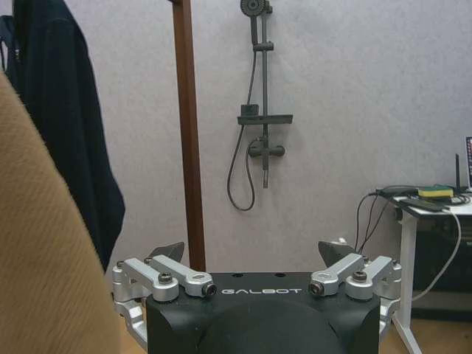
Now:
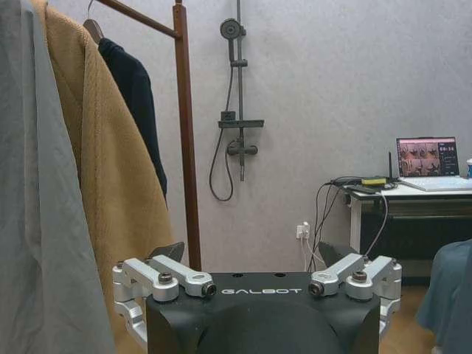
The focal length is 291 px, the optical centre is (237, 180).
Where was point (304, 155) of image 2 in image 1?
[342, 157]
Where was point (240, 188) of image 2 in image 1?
[262, 196]
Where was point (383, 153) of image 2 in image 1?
[447, 156]
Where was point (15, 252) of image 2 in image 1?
out of view
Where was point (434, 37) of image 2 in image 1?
out of view
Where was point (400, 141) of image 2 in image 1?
[470, 141]
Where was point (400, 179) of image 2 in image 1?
[469, 190]
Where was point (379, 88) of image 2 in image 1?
[441, 74]
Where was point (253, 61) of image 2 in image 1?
[280, 44]
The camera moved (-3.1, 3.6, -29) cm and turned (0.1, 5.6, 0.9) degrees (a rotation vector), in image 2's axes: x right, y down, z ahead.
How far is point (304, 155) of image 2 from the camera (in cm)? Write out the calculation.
In image 1: (342, 157)
Lens distortion: small
Without the rotation = (342, 157) rotated by (-0.1, -5.6, -0.9) degrees = (310, 157)
Disparity in x = 310 - 304 = 6 px, too small to triangulate
Depth ~ 187.0 cm
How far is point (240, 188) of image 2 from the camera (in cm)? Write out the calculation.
In image 1: (262, 196)
Lens distortion: small
Without the rotation = (262, 196) rotated by (-0.1, -5.6, -0.9) degrees = (234, 196)
Disparity in y = 196 - 188 = 8 px, too small to triangulate
Depth ~ 192.4 cm
